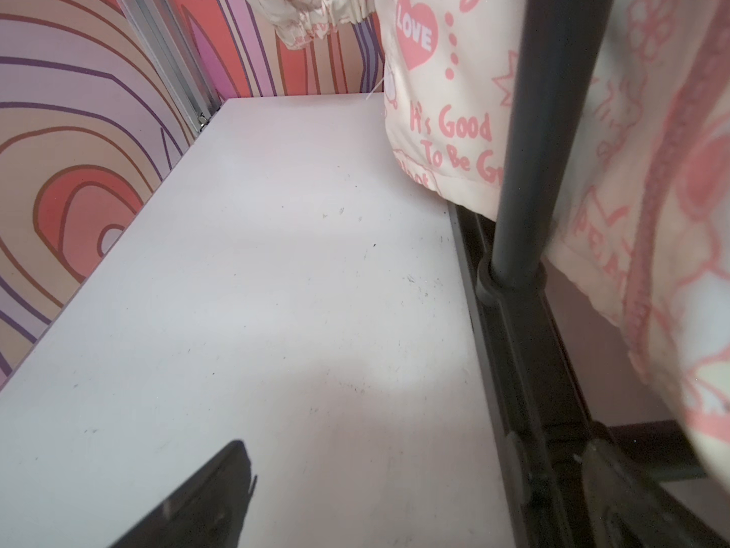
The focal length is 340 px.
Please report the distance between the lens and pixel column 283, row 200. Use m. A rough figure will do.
Pixel column 283, row 200 has a depth from the camera of 0.29 meters.
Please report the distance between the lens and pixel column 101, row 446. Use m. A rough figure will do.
Pixel column 101, row 446 has a depth from the camera of 0.19 meters.
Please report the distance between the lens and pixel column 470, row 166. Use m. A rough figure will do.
Pixel column 470, row 166 has a depth from the camera of 0.15 meters.
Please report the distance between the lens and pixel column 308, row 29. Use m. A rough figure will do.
Pixel column 308, row 29 has a depth from the camera of 0.27 meters.
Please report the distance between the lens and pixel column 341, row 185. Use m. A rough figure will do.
Pixel column 341, row 185 has a depth from the camera of 0.29 meters.
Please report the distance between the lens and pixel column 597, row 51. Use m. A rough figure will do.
Pixel column 597, row 51 has a depth from the camera of 0.08 meters.
